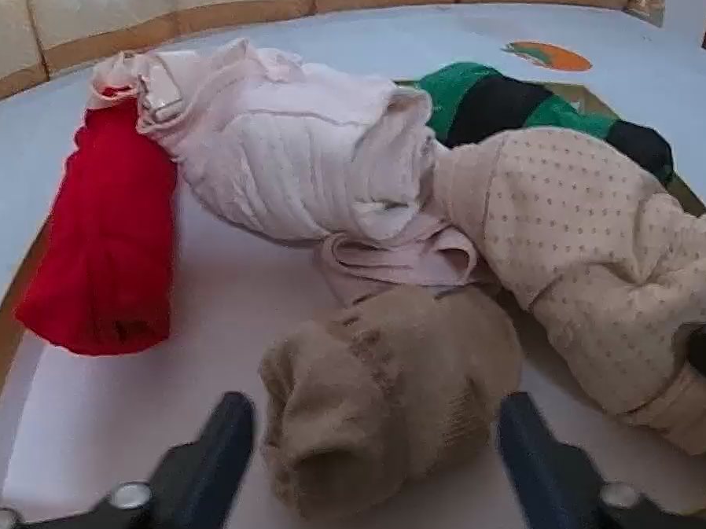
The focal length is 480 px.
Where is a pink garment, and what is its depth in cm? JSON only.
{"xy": [429, 255], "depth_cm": 16.3}
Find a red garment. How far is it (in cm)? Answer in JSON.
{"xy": [97, 293], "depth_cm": 14.3}
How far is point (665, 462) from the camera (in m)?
0.13
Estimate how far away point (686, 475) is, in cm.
12.9
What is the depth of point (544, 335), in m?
0.17
